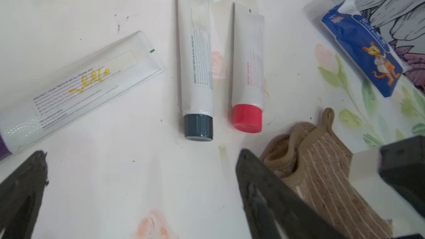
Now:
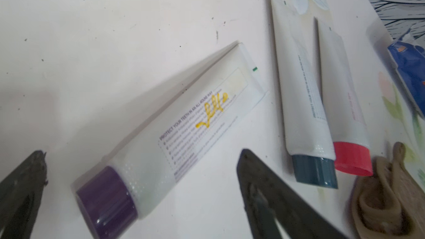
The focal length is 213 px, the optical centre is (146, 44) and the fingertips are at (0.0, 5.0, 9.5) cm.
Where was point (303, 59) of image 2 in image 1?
[197, 37]
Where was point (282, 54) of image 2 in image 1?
[181, 36]
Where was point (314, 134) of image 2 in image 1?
[192, 95]
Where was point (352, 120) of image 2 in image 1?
[246, 85]
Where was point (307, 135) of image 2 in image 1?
[188, 97]
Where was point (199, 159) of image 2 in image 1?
[68, 113]
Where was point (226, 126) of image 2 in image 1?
[103, 92]
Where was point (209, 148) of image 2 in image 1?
[81, 107]
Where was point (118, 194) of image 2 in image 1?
out of view
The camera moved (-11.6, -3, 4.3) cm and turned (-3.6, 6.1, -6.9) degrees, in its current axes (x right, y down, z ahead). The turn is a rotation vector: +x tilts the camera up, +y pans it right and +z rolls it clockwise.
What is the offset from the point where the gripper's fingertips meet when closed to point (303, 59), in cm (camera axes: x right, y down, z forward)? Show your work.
Match in image 1: (197, 37)
Lens distortion: small
Without the rotation = (197, 37) rotated by (3.6, -6.1, 6.9) degrees = (175, 29)
Disparity in x = 175 - 303 = -128 px
Pixels from centre = 175 - 146 = 29 px
Depth = (focal length · move right - pixels from centre · move ahead) / disparity = (213 · (-11.6) - 29 · 4.3) / (-128) = (-2470.8 - 124.7) / (-128) = -2595.5 / (-128) = 20.3 cm
Right of the camera = (x - centre x) · depth / focal length = (303 - 146) · 20.3 / 213 = 15.0 cm
Down from the camera = (y - centre y) · depth / focal length = (59 - 44) · 20.3 / 213 = 1.4 cm
Offset = (right, down, depth) - fingertips = (15.0, 1.4, 20.3) - (0.0, 5.0, 9.5) = (15.0, -3.6, 10.8) cm
Would closing now pinch that exact spot? no
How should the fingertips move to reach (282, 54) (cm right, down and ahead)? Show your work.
Match in image 1: (181, 36)
Lens distortion: small
Without the rotation = (181, 36) rotated by (3.6, -6.1, 6.9) degrees = (160, 26)
Disparity in x = 160 - 282 = -122 px
Pixels from centre = 160 - 146 = 14 px
Depth = (focal length · move right - pixels from centre · move ahead) / disparity = (213 · (-11.6) - 14 · 4.3) / (-122) = (-2470.8 - 60.2) / (-122) = -2531 / (-122) = 20.7 cm
Right of the camera = (x - centre x) · depth / focal length = (282 - 146) · 20.7 / 213 = 13.2 cm
Down from the camera = (y - centre y) · depth / focal length = (54 - 44) · 20.7 / 213 = 1.0 cm
Offset = (right, down, depth) - fingertips = (13.2, 1.0, 20.7) - (0.0, 5.0, 9.5) = (13.2, -4.0, 11.2) cm
Would closing now pinch that exact spot? no
